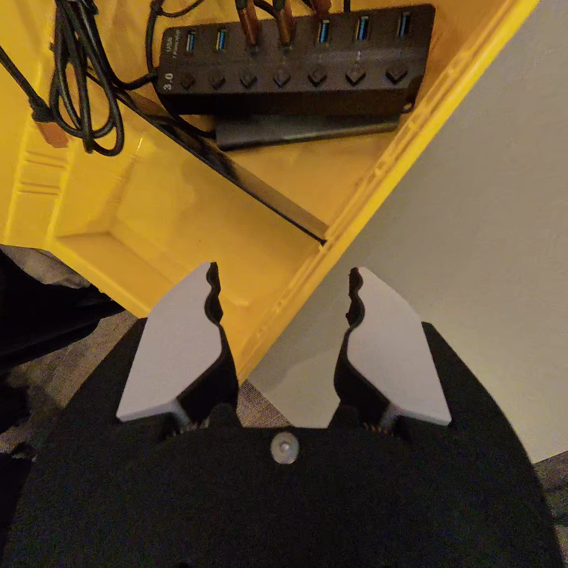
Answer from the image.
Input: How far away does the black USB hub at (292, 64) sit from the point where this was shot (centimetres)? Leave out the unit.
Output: 14.6
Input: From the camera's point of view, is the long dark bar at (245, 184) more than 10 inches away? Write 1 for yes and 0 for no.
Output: 0
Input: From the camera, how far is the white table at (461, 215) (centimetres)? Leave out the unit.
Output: 17.9
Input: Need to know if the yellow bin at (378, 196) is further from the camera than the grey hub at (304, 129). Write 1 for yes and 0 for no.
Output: 0
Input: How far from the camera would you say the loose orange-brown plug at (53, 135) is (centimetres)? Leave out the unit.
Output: 14.9
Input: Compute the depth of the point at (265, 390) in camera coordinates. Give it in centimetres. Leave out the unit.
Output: 26.0
